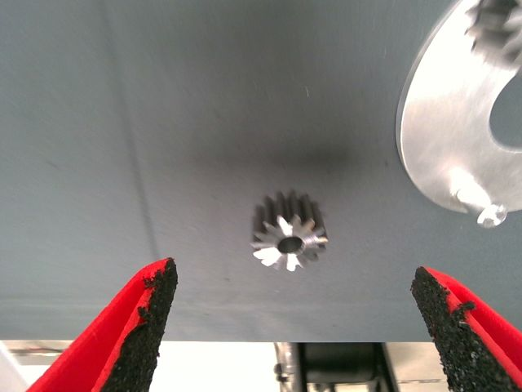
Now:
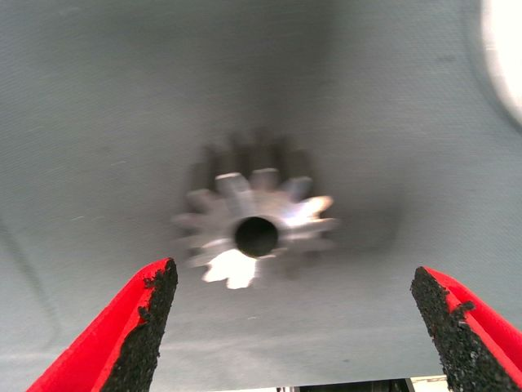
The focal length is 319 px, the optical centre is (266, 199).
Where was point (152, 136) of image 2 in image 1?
[238, 192]
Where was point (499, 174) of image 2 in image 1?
[421, 217]
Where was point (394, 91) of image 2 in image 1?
[360, 176]
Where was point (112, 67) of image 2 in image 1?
[226, 162]
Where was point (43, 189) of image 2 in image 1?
[177, 213]
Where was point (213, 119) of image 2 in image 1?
[269, 185]
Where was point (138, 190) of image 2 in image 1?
[225, 216]
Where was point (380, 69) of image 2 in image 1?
[353, 167]
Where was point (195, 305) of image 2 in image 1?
[243, 281]
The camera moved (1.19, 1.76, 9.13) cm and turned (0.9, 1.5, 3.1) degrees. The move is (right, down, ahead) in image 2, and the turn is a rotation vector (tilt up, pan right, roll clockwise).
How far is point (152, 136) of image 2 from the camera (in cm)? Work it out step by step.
In image 1: (238, 192)
Lens distortion: small
Without the rotation = (238, 192) rotated by (-0.9, -1.5, -3.1) degrees = (229, 199)
Parallax in x = 229 - 152 = 77 px
Pixels from centre = 229 - 266 = -37 px
Depth = (focal length * move right - pixels from centre * move ahead) / parallax = (319 * 1.19 - (-37) * 9.13) / 77 = (379.61 - (-337.81)) / 77 = 717.42 / 77 = 9.3 cm
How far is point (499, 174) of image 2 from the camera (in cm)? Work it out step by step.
In image 1: (421, 217)
Lens distortion: small
Without the rotation = (421, 217) rotated by (-0.9, -1.5, -3.1) degrees = (412, 214)
Parallax in x = 412 - 499 = -87 px
Pixels from centre = 412 - 266 = 146 px
Depth = (focal length * move right - pixels from centre * move ahead) / parallax = (319 * 1.19 - 146 * 9.13) / (-87) = (379.61 - 1332.98) / (-87) = -953.37 / (-87) = 11.0 cm
